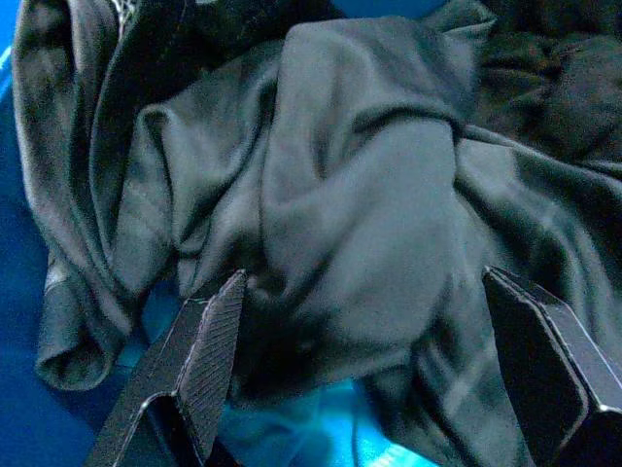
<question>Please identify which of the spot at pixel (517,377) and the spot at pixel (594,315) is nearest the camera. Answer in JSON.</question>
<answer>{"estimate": "spot at pixel (517,377)"}</answer>
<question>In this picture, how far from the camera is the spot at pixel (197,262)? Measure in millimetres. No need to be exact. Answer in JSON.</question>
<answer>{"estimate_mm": 133}</answer>
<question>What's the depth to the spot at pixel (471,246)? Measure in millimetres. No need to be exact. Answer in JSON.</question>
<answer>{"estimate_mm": 141}</answer>
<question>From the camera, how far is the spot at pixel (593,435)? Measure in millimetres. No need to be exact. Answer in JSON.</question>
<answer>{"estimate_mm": 68}</answer>
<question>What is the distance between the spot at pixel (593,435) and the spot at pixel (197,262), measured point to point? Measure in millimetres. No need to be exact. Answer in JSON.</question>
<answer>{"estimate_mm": 111}</answer>
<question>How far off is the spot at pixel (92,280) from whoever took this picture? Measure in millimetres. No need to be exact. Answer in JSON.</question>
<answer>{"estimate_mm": 118}</answer>
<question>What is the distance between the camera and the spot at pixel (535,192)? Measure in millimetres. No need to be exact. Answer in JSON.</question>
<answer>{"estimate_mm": 150}</answer>
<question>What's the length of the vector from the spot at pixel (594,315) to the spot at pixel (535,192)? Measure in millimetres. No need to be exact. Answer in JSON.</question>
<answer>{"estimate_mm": 48}</answer>
